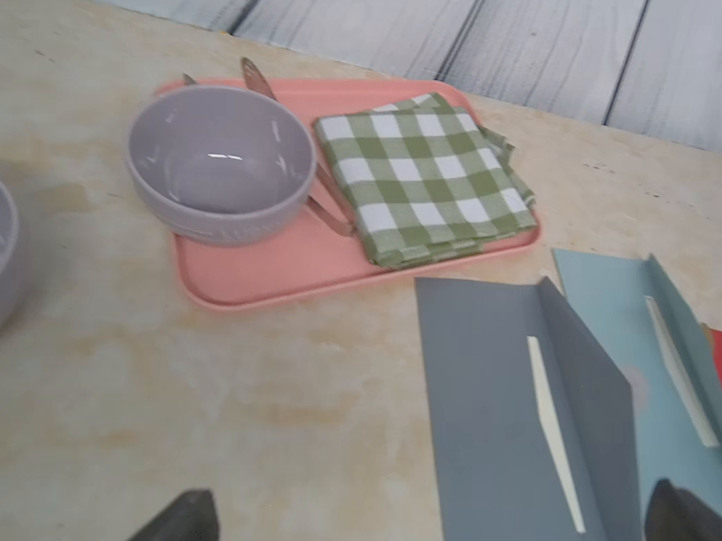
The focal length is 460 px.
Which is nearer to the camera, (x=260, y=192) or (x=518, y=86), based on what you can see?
(x=260, y=192)

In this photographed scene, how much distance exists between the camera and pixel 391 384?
12.28 inches

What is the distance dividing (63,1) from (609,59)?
1.879 feet

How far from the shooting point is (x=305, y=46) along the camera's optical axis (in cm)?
48.6

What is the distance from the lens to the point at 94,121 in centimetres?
37.9

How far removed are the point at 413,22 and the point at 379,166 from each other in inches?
7.40

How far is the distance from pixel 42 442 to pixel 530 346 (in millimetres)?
307

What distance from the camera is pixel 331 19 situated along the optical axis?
47.0 cm

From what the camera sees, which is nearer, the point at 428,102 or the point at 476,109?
the point at 428,102

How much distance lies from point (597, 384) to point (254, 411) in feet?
0.744

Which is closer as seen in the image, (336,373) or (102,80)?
(336,373)

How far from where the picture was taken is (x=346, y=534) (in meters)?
0.263

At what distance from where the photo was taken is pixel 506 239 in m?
0.399

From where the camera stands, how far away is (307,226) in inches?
14.13

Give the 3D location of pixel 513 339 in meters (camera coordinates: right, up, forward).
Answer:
(0.121, -0.050, 0.350)

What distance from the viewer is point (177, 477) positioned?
0.264 metres

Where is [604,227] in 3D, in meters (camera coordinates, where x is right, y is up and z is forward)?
(0.254, 0.042, 0.445)
